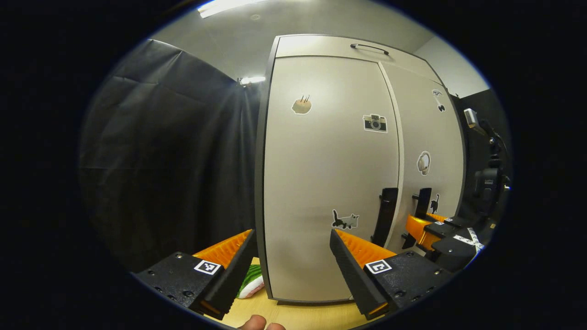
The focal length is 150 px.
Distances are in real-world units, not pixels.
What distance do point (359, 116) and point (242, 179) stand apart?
66.6 centimetres

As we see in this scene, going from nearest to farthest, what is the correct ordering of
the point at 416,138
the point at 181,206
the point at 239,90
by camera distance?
1. the point at 416,138
2. the point at 181,206
3. the point at 239,90

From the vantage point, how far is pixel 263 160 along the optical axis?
0.258 m

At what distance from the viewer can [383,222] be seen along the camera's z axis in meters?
0.199

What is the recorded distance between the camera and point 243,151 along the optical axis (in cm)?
74.7

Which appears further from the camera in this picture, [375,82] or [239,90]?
[239,90]

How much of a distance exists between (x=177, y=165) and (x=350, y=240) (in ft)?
1.975

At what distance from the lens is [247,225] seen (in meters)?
0.721

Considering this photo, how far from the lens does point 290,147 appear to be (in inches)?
9.95

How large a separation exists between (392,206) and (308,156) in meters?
0.177

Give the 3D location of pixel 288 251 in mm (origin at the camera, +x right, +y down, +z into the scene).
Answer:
(-12, 204, 260)

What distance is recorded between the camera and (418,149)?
0.217 metres

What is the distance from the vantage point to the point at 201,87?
496mm

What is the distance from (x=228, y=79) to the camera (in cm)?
66.1

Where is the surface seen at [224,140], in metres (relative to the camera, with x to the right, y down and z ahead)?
(-0.355, -0.151, 0.681)

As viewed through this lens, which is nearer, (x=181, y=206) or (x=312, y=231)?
(x=312, y=231)

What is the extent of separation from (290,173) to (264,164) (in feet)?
0.168
